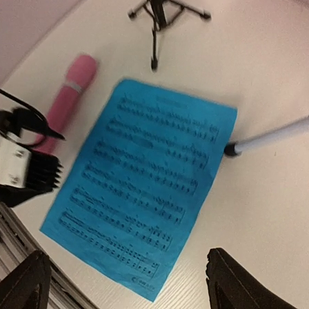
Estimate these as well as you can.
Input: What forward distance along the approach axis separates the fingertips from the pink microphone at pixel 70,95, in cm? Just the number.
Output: 33.1
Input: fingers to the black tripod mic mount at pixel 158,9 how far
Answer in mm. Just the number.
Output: 393
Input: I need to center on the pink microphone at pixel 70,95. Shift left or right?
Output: left
